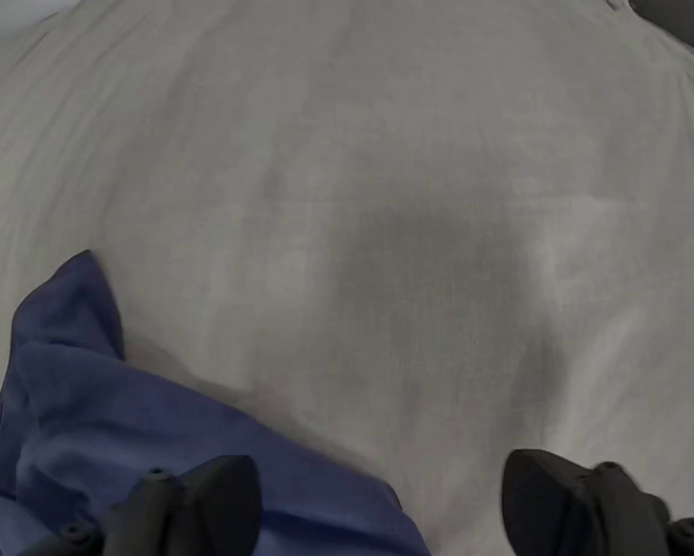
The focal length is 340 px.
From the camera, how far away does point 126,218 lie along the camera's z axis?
0.172 m

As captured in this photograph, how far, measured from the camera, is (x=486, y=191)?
16.6 cm

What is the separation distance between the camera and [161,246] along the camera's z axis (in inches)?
6.44

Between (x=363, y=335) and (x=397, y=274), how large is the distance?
0.103 ft

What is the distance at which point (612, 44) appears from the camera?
0.803ft

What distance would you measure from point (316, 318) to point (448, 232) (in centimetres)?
7.4

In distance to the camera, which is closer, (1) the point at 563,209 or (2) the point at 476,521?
(2) the point at 476,521

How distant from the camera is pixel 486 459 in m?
0.119

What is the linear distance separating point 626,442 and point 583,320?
0.066 meters

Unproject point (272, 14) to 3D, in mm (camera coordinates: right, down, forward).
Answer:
(-76, -246, 258)

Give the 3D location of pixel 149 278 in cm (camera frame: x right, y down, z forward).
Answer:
(-10.0, -0.1, 15.7)

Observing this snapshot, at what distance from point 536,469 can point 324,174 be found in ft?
0.524

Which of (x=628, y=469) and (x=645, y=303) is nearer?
(x=628, y=469)

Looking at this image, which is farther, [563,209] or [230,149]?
[230,149]

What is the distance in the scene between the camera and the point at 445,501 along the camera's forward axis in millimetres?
115

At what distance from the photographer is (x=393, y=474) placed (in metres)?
0.121

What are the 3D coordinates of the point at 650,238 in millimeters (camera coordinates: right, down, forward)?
(179, -27, 149)

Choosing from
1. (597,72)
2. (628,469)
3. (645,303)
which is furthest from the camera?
(597,72)

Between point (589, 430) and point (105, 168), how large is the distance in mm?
316

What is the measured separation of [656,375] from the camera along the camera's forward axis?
121 millimetres

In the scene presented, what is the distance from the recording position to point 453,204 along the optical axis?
16.3 cm

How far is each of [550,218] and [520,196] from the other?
2.0cm

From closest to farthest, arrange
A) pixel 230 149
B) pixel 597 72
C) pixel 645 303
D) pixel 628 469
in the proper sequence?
pixel 628 469
pixel 645 303
pixel 230 149
pixel 597 72
